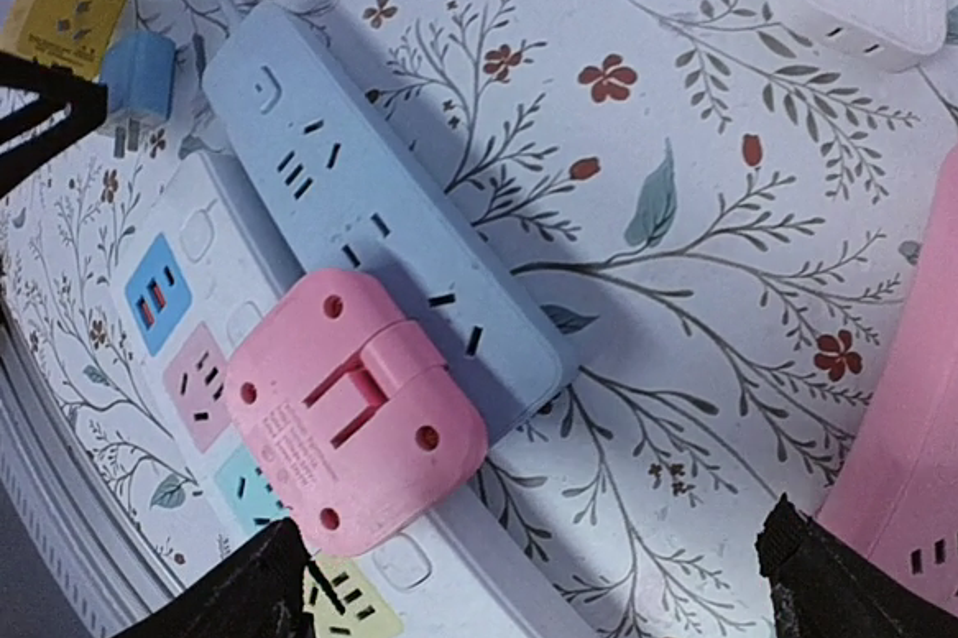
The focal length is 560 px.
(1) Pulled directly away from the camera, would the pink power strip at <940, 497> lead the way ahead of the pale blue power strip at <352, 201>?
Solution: no
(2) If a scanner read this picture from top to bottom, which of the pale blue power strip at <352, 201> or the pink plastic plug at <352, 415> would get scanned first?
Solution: the pale blue power strip
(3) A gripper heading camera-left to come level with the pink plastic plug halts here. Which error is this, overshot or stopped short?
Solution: stopped short
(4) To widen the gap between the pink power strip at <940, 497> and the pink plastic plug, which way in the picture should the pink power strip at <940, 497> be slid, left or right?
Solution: right
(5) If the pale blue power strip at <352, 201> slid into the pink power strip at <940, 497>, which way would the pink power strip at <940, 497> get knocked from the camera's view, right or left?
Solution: right
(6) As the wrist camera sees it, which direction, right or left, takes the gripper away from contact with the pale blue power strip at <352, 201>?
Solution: right
